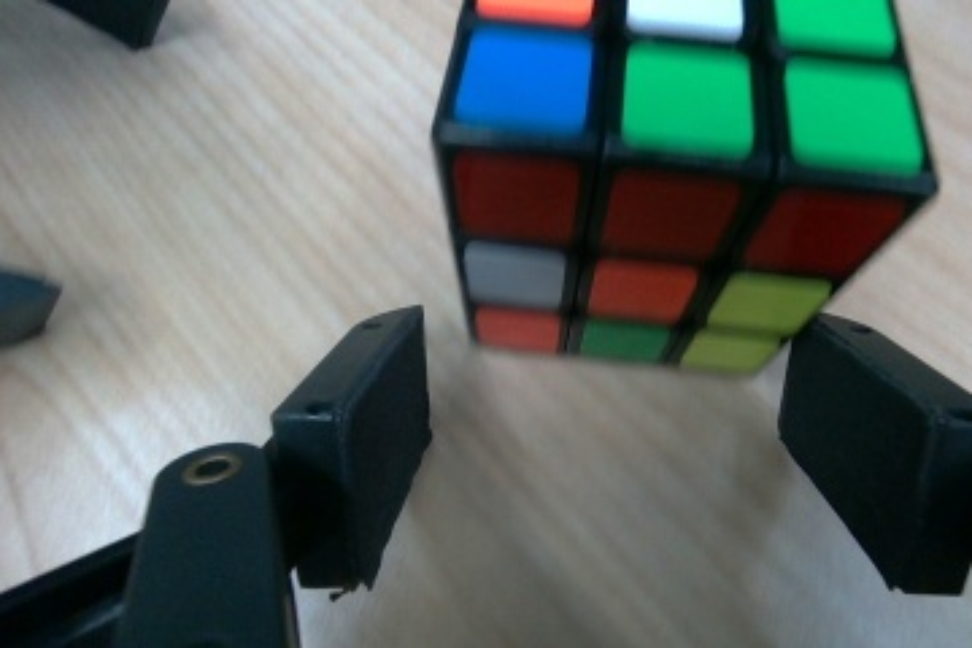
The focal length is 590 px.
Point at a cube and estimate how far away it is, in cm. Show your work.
Pixel: (679, 174)
Endpoints: (444, 186), (935, 186)
Apparent span = 935 - 444 = 491 px
Physical span ~ 5.4 cm
Distance from the camera = focal length * physical span / apparent span = 590 * 5.4 / 491 = 6.5 cm
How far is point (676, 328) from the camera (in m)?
0.097
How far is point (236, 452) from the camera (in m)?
0.063
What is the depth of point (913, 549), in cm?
6.6
